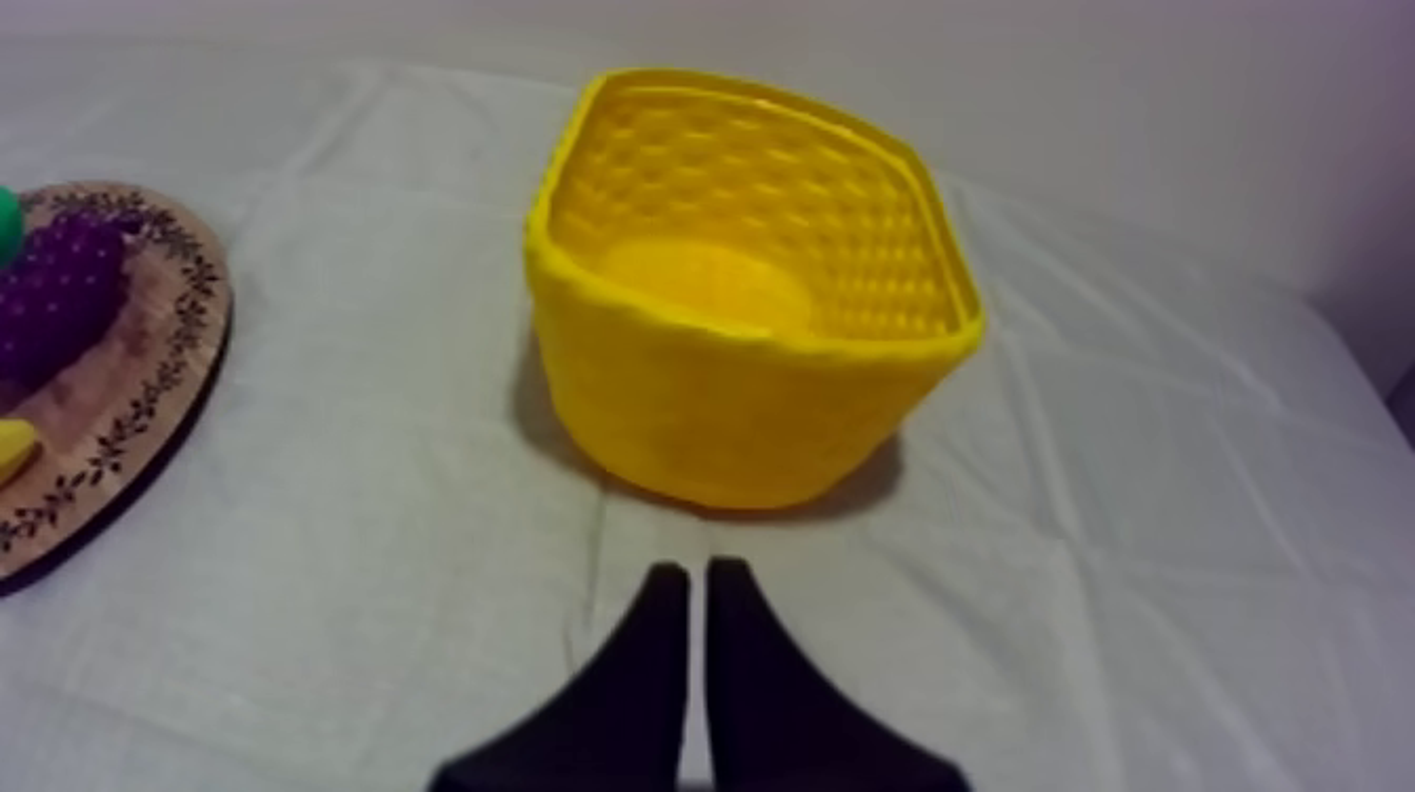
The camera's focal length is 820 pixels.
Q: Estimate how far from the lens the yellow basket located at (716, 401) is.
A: The yellow basket located at (716, 401) sits about 28.9cm away.
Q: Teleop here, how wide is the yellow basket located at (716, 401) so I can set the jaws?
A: I'd put it at 16.3cm.
